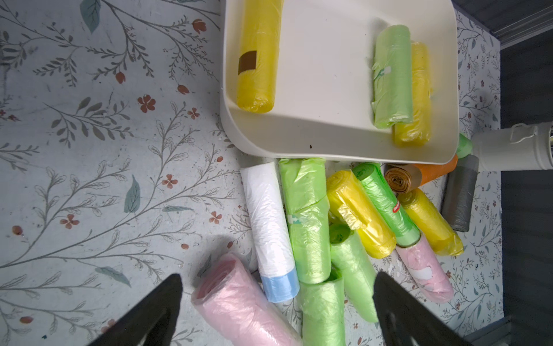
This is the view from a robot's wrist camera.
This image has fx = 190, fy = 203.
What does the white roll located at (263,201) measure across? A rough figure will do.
About 0.04 m, judging by the image.
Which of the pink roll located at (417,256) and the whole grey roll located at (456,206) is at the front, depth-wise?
That's the pink roll.
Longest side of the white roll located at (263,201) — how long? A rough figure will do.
It's about 0.14 m long.
